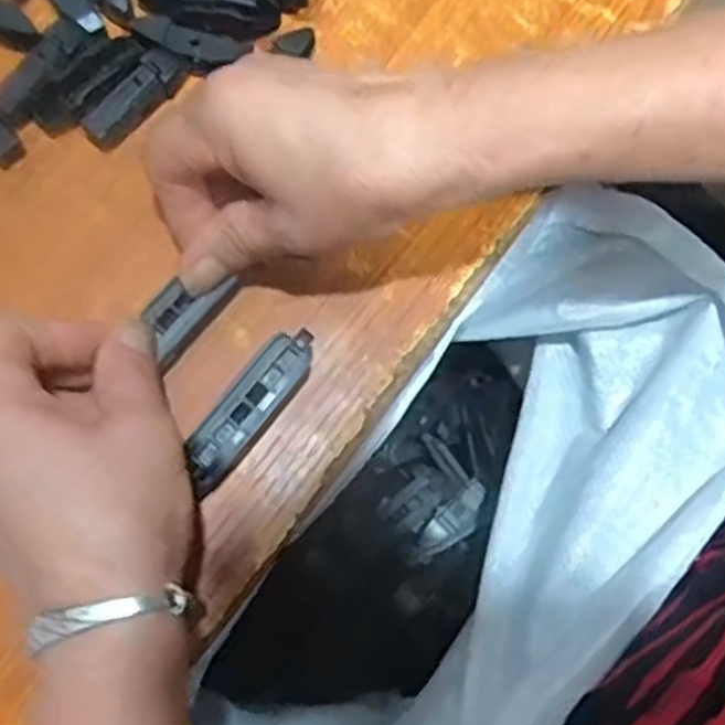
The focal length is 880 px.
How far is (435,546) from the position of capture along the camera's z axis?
18.71 inches

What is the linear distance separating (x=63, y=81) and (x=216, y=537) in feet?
0.658

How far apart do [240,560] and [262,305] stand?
0.333ft

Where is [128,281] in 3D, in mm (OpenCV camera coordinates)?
(-96, -33, 356)

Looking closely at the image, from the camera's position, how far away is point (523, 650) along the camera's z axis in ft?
1.160

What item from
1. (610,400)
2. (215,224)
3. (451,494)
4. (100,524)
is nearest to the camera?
(100,524)

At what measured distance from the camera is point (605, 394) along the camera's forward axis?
421 mm

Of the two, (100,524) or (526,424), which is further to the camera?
(526,424)

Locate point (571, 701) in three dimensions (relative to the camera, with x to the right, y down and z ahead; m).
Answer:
(0.075, 0.121, 0.318)

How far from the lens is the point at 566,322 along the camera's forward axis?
1.390 ft

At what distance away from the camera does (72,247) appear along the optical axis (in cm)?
36.0

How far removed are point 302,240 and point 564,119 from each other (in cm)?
9.3

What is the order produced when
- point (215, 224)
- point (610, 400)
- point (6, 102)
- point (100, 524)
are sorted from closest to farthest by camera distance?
point (100, 524)
point (215, 224)
point (6, 102)
point (610, 400)

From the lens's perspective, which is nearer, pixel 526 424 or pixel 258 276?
pixel 258 276

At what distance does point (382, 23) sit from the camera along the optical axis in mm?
384

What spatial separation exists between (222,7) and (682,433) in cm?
26.6

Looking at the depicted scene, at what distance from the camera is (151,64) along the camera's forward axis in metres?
0.361

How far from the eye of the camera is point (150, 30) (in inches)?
14.35

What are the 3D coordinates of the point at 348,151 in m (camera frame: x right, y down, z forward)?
(-0.005, -0.067, 0.281)

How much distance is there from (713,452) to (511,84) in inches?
7.61

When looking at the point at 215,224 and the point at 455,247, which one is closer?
the point at 215,224

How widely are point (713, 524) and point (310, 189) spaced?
20.1 centimetres

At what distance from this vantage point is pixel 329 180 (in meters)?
0.284
